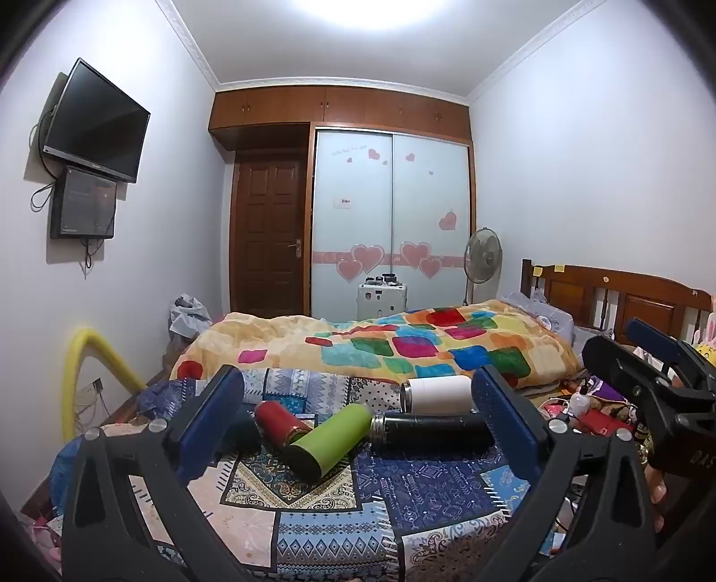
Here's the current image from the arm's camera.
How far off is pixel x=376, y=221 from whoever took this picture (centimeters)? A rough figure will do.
234 centimeters

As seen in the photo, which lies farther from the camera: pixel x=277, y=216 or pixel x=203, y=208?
Pixel x=277, y=216

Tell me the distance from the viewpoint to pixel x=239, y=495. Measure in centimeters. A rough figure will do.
26 centimeters

